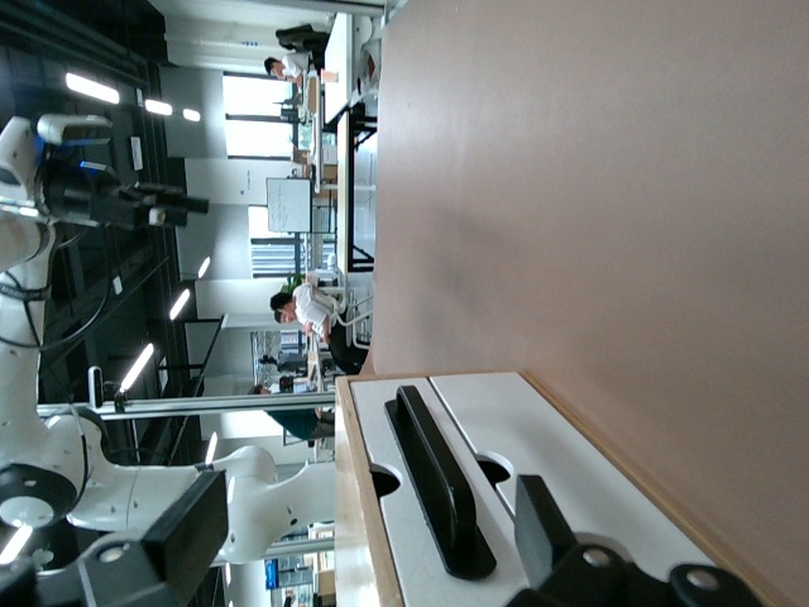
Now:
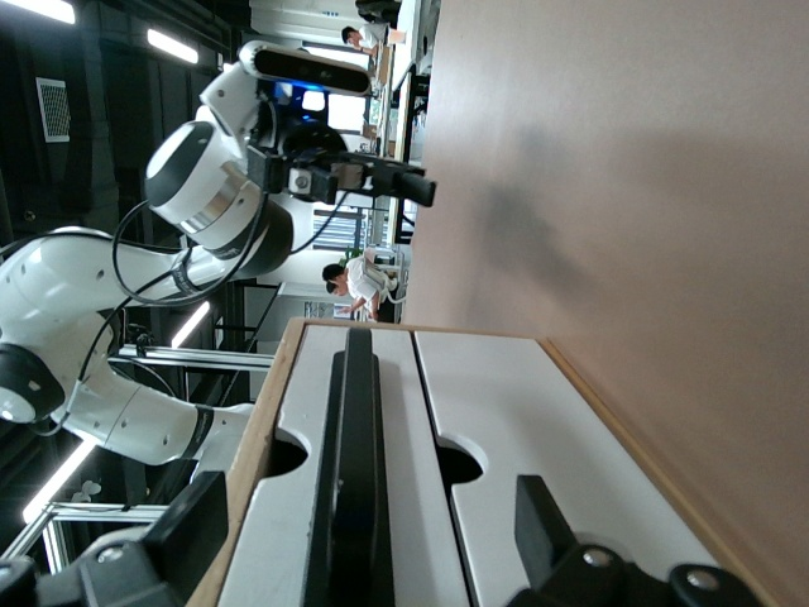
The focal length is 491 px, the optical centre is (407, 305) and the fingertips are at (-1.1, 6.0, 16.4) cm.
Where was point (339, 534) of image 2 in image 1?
[460, 516]
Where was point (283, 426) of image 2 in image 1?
[375, 462]
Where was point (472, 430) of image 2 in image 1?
[496, 447]
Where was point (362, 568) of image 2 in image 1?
[473, 533]
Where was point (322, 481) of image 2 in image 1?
[422, 491]
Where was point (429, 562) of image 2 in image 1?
[500, 528]
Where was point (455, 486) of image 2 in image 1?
[499, 484]
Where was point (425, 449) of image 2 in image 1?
[470, 463]
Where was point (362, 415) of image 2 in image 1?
[442, 447]
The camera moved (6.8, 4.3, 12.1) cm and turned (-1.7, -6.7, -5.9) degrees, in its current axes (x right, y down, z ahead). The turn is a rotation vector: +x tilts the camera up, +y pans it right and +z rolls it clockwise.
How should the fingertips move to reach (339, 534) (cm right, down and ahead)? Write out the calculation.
Same point in image 1: (460, 516)
Lens distortion: small
Without the rotation = (460, 516) rotated by (1.7, 6.7, 5.9) degrees = (496, 510)
Disparity in x = 496 - 339 = 157 px
Pixels from centre = 496 - 407 = 89 px
Depth = (focal length * move right - pixels from centre * move ahead) / disparity = (491 * 6.8 - 89 * 12.1) / 157 = (3338.8 - 1076.9) / 157 = 2261.9 / 157 = 14.4 cm
Right of the camera = (x - centre x) * depth / focal length = (339 - 407) * 14.4 / 491 = -2.0 cm
Down from the camera = (y - centre y) * depth / focal length = (534 - 305) * 14.4 / 491 = 6.7 cm
From the fingertips = (right, down, depth) - fingertips = (-2.0, 6.7, 14.4) - (-1.1, 6.0, 16.4) = (-0.9, 0.7, -2.0) cm
Between the fingers? yes
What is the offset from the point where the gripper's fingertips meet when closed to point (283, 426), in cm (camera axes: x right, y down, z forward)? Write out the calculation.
Same point in image 1: (375, 462)
Lens distortion: small
Without the rotation = (375, 462) rotated by (1.7, 6.7, 5.9) degrees = (417, 445)
Disparity in x = 417 - 283 = 134 px
Pixels from centre = 417 - 407 = 10 px
Depth = (focal length * move right - pixels from centre * move ahead) / disparity = (491 * 6.8 - 10 * 12.1) / 134 = (3338.8 - 121) / 134 = 3217.8 / 134 = 24.0 cm
Right of the camera = (x - centre x) * depth / focal length = (283 - 407) * 24.0 / 491 = -6.1 cm
Down from the camera = (y - centre y) * depth / focal length = (426 - 305) * 24.0 / 491 = 5.9 cm
From the fingertips = (right, down, depth) - fingertips = (-6.1, 5.9, 24.0) - (-1.1, 6.0, 16.4) = (-5.0, -0.1, 7.6) cm
Between the fingers? no
